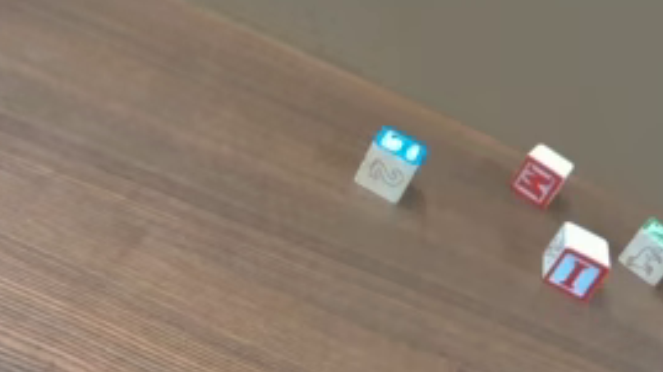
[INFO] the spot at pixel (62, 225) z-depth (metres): 0.365
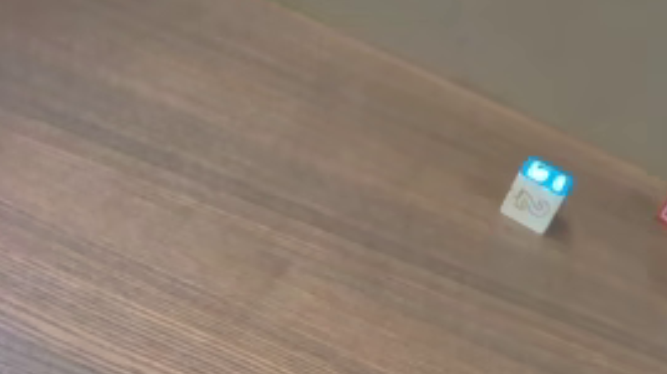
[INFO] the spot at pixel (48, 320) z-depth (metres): 0.326
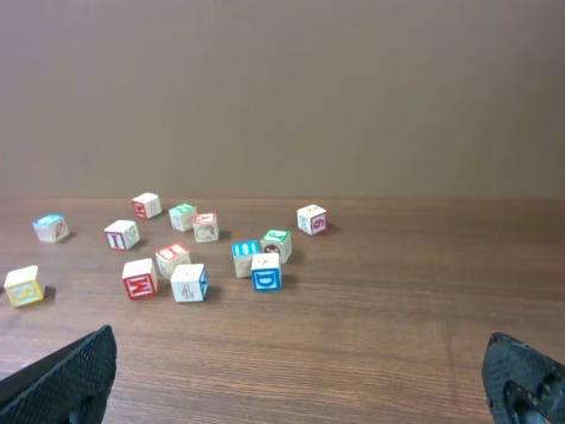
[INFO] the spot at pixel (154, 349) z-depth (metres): 0.360
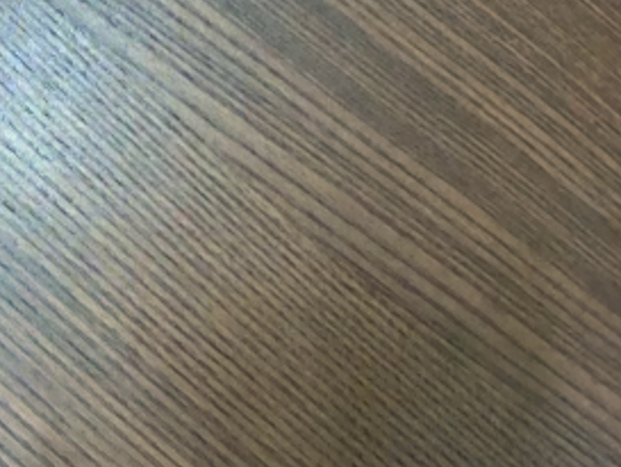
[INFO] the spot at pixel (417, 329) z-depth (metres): 0.157
